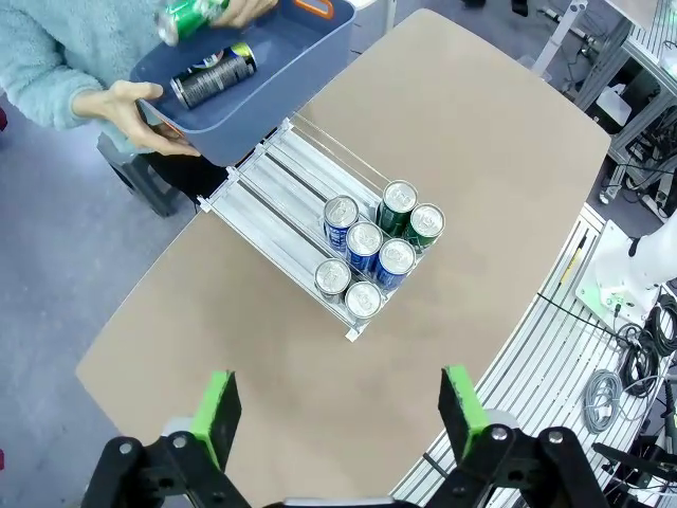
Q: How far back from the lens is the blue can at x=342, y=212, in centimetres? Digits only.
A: 54.3
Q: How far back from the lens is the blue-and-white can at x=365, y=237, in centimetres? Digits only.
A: 53.1
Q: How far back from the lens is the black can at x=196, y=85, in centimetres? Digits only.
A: 43.9
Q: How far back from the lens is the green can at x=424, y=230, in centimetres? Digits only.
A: 53.4
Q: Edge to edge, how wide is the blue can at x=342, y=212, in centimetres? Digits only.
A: 4.0
